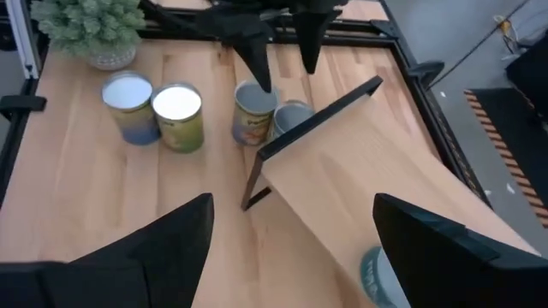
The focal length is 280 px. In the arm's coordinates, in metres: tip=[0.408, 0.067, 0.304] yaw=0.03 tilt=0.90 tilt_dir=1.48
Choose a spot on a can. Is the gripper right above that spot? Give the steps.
Can: pixel (126, 92)
Where the gripper would land: (244, 284)
Offset right in the image ~ -0.178 m
Offset up in the image ~ 0.223 m
Image right, in the arm's axes = (cos(yaw), sin(yaw)) = (cos(0.03), sin(0.03)) = (1.000, 0.030)
Image up, in the arm's axes = (-sin(yaw), cos(yaw)) = (-0.030, 1.000)
Move = offset right * image right + offset up * image up = -0.178 * (1.000, 0.030) + 0.223 * (-0.030, 1.000) = (-0.185, 0.218) m
Target = tip + move = (0.408, 0.067) + (-0.185, 0.218) = (0.223, 0.285) m
Length of the move = sqrt((-0.185)**2 + 0.218**2) = 0.286 m
Lined up (within 0.02 m)? 0.286 >= 0.02, so no
